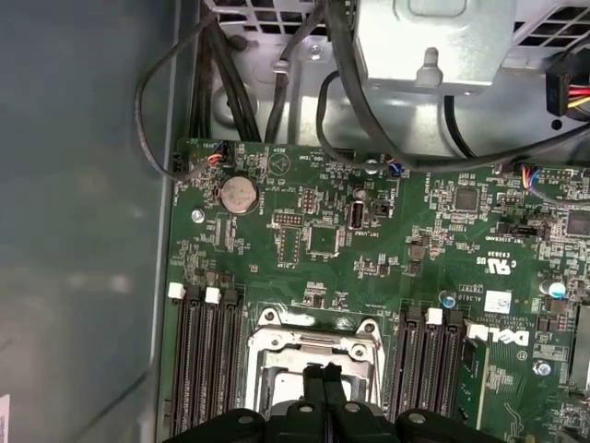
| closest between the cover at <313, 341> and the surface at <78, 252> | surface at <78, 252> |
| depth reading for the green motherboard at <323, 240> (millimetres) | 202 |
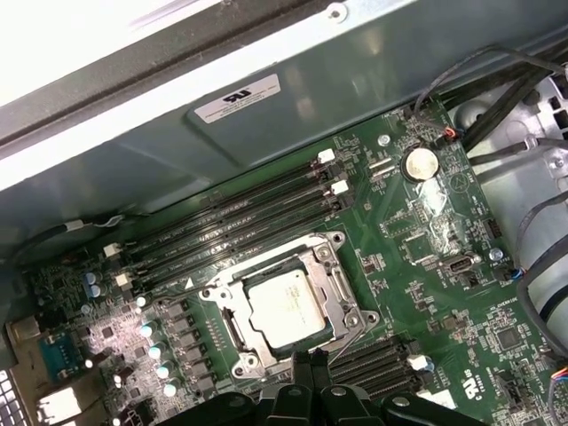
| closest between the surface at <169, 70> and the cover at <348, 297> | surface at <169, 70> |
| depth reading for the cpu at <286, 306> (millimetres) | 221 |
